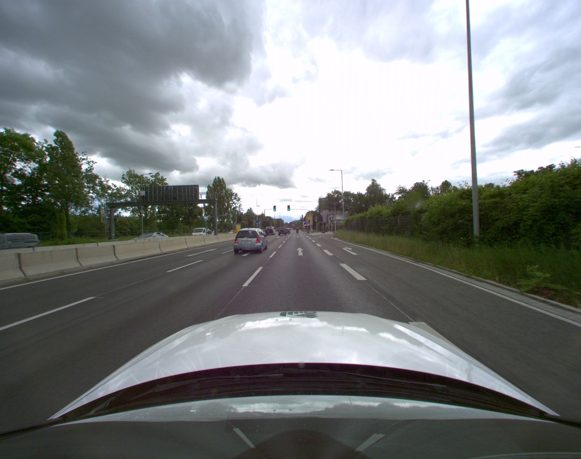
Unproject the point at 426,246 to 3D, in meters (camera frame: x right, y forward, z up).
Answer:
(6.57, 10.81, -0.80)

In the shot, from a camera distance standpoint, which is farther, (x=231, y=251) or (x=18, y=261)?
(x=231, y=251)

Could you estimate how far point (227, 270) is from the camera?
27.9ft

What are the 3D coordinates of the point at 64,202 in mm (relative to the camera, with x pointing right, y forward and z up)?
(-26568, 27335, 3213)

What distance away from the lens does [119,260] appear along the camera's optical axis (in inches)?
432

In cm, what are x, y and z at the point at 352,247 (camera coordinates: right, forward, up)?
(459, 1669, -133)

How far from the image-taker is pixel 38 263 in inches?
308

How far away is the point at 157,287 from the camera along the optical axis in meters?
6.15

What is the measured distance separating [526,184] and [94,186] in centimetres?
4759

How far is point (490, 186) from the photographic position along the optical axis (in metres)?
10.4

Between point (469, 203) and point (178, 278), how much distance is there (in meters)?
11.8

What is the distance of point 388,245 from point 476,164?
6.90 metres

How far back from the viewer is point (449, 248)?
9.10 metres

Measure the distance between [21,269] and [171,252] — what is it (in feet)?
24.4

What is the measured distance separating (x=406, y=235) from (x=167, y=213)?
58841 mm

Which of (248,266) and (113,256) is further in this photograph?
(113,256)

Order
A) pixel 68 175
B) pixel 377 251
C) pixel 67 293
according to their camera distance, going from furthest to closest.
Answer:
pixel 68 175, pixel 377 251, pixel 67 293

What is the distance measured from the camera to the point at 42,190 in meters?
30.3

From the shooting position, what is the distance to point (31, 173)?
104 ft

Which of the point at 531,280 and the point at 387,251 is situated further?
the point at 387,251

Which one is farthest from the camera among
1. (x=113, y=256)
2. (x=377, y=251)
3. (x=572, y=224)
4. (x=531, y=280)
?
(x=377, y=251)

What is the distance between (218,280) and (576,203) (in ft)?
36.1

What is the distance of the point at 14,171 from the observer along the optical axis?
31750 mm
